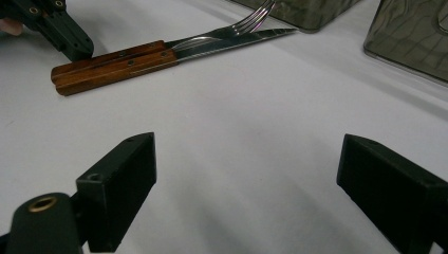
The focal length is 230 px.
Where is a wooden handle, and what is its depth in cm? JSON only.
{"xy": [79, 76], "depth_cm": 18.3}
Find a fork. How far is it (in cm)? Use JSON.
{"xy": [247, 24], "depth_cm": 21.2}
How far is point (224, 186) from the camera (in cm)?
12.2
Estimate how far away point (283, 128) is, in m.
0.141
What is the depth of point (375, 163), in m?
0.074
